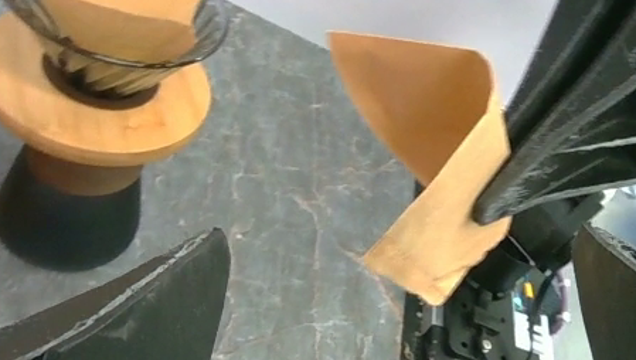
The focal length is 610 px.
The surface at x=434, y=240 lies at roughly 8.2 inches from the camera.
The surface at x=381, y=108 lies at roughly 7.4 inches from the camera.
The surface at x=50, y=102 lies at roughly 13.1 inches from the camera.
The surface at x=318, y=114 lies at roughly 25.4 inches from the camera.
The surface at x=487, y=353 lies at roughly 20.2 inches from the camera.
